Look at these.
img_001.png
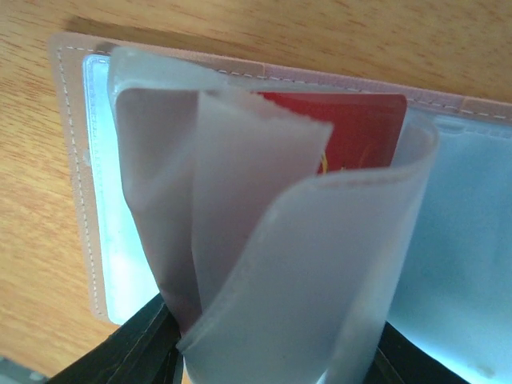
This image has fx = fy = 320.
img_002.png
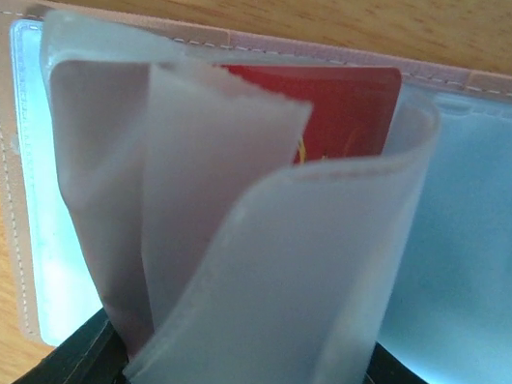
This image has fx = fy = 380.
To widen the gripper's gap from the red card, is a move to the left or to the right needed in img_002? left
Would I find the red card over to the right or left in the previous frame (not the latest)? right
